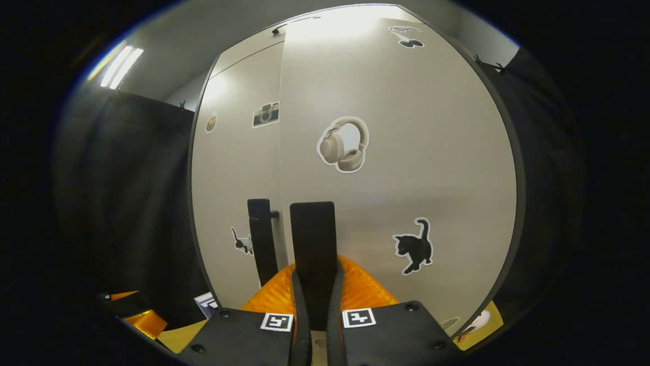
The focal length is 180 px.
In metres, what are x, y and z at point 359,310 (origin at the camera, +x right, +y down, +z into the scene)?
(0.017, 0.066, 0.062)

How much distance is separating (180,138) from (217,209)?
1.084 m

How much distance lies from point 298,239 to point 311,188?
6.2 centimetres

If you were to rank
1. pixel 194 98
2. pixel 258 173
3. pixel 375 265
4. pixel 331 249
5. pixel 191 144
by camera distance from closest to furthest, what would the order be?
pixel 331 249 < pixel 375 265 < pixel 258 173 < pixel 191 144 < pixel 194 98

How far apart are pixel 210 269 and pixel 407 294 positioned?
1.237 feet

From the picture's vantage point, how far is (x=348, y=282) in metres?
0.097

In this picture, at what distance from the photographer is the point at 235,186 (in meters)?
0.251

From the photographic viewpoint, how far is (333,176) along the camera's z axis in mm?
166

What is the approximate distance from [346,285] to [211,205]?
28.3 centimetres

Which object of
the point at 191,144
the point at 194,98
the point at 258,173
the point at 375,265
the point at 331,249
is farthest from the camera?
the point at 194,98

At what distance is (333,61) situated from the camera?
0.564ft

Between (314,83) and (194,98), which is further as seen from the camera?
(194,98)

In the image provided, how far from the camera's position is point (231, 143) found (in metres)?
0.257

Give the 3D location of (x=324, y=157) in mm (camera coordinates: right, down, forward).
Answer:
(-1, -27, 169)

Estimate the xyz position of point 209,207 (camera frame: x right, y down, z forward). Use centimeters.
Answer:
(-21.0, 4.9, 27.6)

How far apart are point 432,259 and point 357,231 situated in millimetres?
85

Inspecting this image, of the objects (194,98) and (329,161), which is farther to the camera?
(194,98)

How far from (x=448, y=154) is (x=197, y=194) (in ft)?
1.321

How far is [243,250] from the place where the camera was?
248 mm

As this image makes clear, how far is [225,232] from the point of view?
0.858 ft

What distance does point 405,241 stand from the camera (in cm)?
14.5

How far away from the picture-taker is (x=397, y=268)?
14.5cm

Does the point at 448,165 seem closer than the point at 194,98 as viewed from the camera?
Yes
